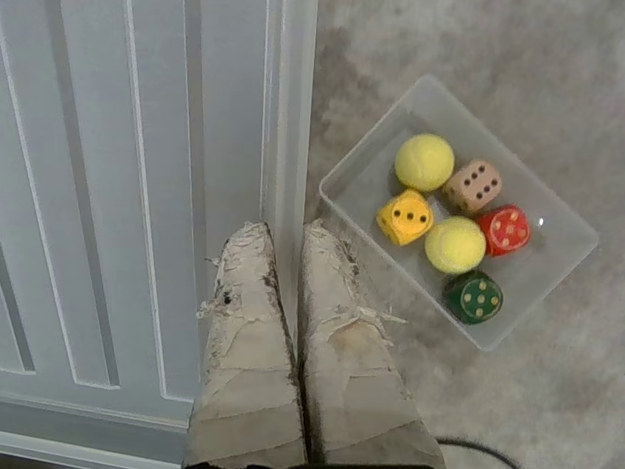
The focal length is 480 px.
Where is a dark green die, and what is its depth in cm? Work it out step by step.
Location: (472, 297)
Opposite edges: (446, 308), (500, 287)
Size in the image = sqrt((500 - 446)^2 + (308 - 287)^2) = 58 px
Real size ≈ 6.2 cm
Depth = focal length * real size / size in the image = 480 * 6.2 / 58 = 51.3 cm
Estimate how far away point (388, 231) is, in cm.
55.4
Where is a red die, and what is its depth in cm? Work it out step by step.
Location: (503, 229)
Opposite edges: (497, 207), (512, 251)
Size in the image = sqrt((512 - 497)^2 + (251 - 207)^2) = 46 px
Real size ≈ 5.1 cm
Depth = focal length * real size / size in the image = 480 * 5.1 / 46 = 53.2 cm
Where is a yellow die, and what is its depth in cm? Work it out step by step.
Location: (404, 216)
Opposite edges: (393, 200), (419, 237)
Size in the image = sqrt((419 - 393)^2 + (237 - 200)^2) = 45 px
Real size ≈ 5.2 cm
Depth = focal length * real size / size in the image = 480 * 5.2 / 45 = 55.5 cm
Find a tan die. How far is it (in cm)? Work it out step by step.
Location: (473, 184)
Opposite edges: (460, 169), (489, 203)
Size in the image = sqrt((489 - 460)^2 + (203 - 169)^2) = 45 px
Real size ≈ 4.9 cm
Depth = focal length * real size / size in the image = 480 * 4.9 / 45 = 52.3 cm
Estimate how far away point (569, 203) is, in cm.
57.0
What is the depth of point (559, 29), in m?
0.561
